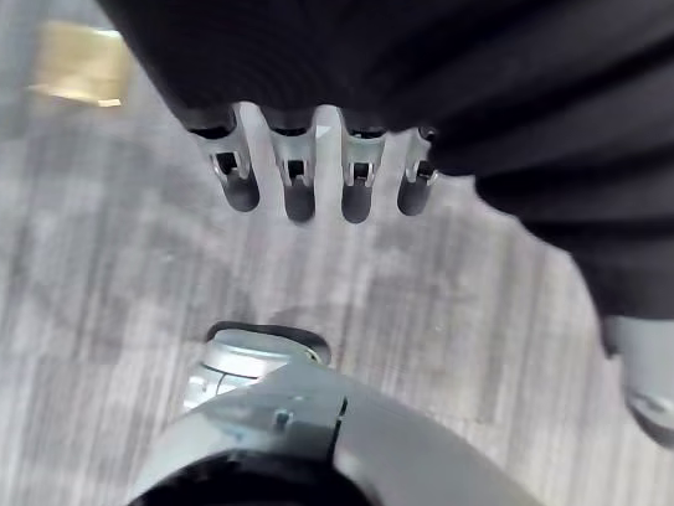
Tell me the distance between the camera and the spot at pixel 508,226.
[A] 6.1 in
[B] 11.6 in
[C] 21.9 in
C
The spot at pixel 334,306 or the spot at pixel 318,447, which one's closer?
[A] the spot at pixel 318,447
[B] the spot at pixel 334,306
A
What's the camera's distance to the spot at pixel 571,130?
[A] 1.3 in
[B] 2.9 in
B
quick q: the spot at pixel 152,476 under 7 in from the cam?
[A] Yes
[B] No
A
